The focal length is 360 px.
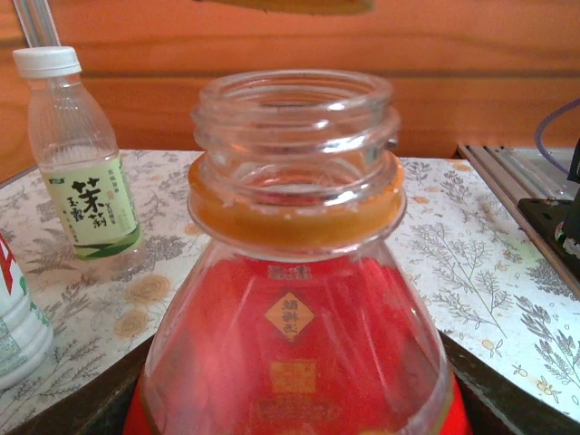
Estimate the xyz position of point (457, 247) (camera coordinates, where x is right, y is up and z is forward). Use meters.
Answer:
(0.178, -0.033, 0.376)

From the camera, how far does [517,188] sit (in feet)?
1.59

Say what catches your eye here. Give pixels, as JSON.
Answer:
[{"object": "red bottle", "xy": [294, 273]}, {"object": "clear bottle", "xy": [82, 173]}]

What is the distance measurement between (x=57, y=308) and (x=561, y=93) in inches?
29.69

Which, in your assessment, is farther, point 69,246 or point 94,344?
point 69,246

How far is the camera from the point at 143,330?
28.7cm

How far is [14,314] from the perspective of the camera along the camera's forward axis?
23.1 cm

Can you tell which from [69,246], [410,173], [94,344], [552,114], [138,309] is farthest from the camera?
[552,114]

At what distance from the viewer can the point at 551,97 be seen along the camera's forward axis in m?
0.58

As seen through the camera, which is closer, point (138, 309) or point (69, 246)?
point (138, 309)

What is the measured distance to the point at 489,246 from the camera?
37.7cm

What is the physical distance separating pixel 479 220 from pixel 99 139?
1.351 feet

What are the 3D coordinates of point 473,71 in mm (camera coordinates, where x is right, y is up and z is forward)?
(295, 235, 566)

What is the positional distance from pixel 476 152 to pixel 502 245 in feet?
0.91

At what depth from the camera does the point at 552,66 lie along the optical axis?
0.55m

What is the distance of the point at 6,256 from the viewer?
0.23m

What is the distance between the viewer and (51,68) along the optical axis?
250 millimetres

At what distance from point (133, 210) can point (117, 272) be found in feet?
0.21
